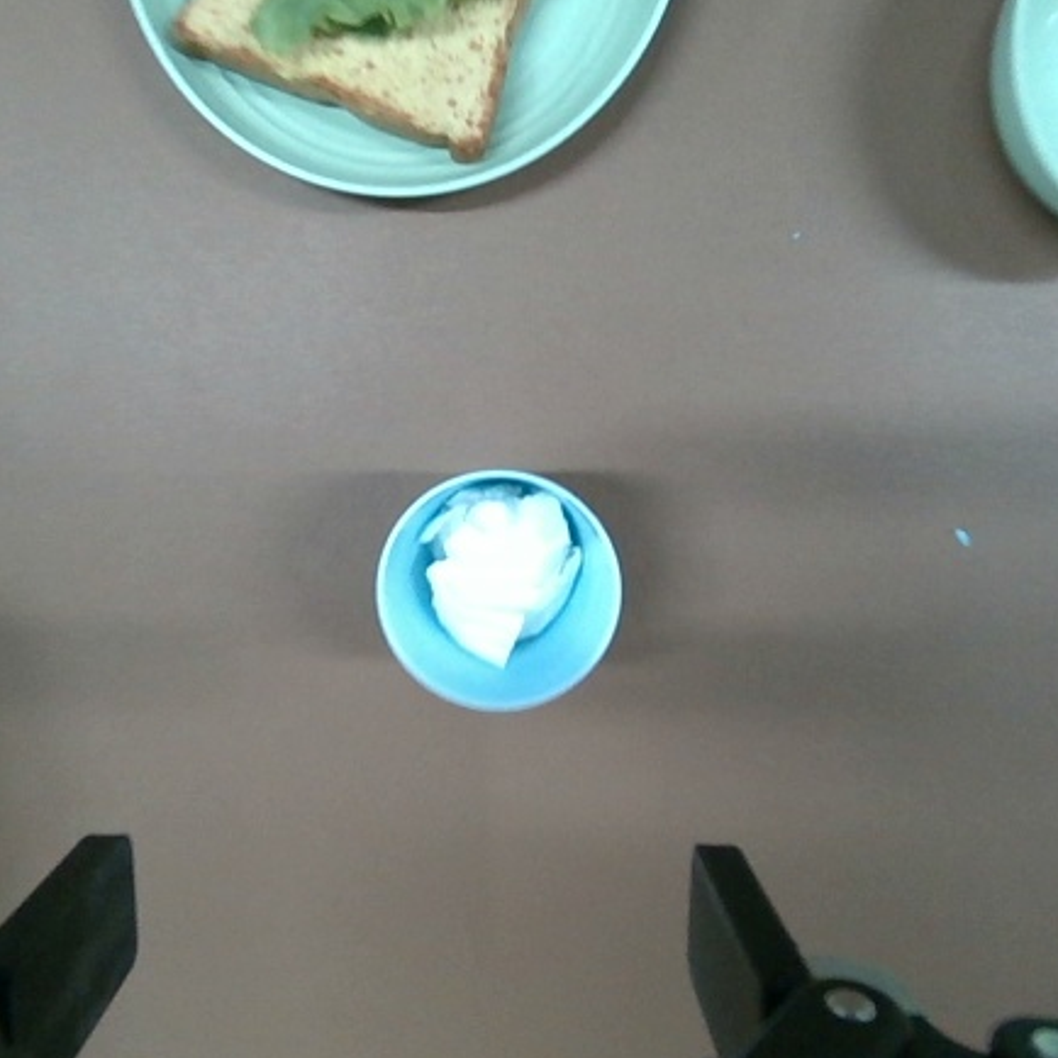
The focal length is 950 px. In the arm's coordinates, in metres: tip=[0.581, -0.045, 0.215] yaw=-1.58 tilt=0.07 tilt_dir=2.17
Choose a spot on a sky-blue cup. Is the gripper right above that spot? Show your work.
Sky-blue cup: at (549, 661)
Going straight down, the gripper lands at: (473, 647)
Offset right in the picture ≈ 0.027 m
Offset up in the picture ≈ -0.003 m
Picture right, in the arm's axes = (cos(yaw), sin(yaw)) = (cos(-1.58), sin(-1.58)) = (-0.009, -1.000)
Picture up, in the arm's axes = (-sin(yaw), cos(yaw)) = (1.000, -0.009)
Move = offset right * picture right + offset up * picture up = 0.027 * (-0.009, -1.000) + (-0.003) * (1.000, -0.009) = (-0.003, -0.027) m
Target = tip + move = (0.581, -0.045) + (-0.003, -0.027) = (0.578, -0.072) m
Distance to move = sqrt((-0.003)^2 + (-0.027)^2) = 0.027 m
Lined up (within 0.02 m)? 0.027 >= 0.02, so no
